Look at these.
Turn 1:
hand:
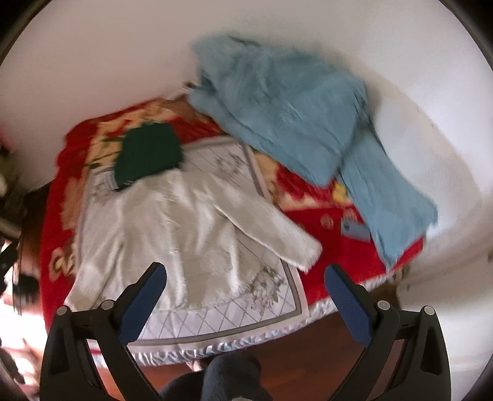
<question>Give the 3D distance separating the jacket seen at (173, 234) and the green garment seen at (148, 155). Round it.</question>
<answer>34 centimeters</answer>
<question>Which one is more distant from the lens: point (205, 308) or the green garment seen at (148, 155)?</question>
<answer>The green garment seen at (148, 155)</answer>
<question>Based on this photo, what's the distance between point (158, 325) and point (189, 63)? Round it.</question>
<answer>135 centimeters</answer>
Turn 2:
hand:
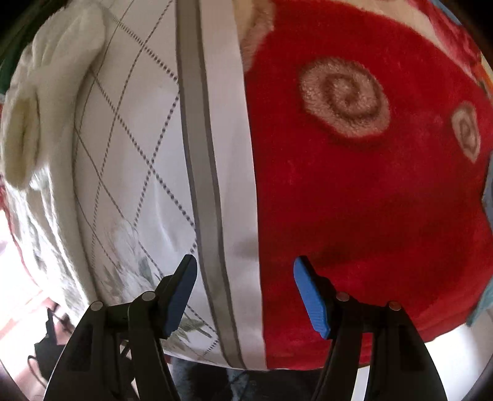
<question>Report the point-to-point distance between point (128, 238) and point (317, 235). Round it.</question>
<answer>16 centimeters</answer>
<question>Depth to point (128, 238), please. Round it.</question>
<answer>15 centimeters</answer>
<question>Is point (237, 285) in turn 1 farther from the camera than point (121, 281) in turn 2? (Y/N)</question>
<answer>Y</answer>
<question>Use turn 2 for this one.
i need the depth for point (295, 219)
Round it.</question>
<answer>11 centimeters</answer>
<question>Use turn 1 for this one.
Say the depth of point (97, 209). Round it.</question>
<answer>63 centimeters</answer>
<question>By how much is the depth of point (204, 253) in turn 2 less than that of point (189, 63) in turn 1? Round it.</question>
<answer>76 centimeters</answer>
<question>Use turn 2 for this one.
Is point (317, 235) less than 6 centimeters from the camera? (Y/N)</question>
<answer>N</answer>
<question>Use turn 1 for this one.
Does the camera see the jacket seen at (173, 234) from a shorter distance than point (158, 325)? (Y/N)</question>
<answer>N</answer>
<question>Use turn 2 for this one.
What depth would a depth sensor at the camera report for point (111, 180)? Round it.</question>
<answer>13 centimeters</answer>
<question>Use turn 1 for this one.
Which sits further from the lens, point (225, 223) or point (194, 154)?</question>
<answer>Point (194, 154)</answer>
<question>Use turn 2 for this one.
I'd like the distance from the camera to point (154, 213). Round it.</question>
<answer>13 centimeters</answer>
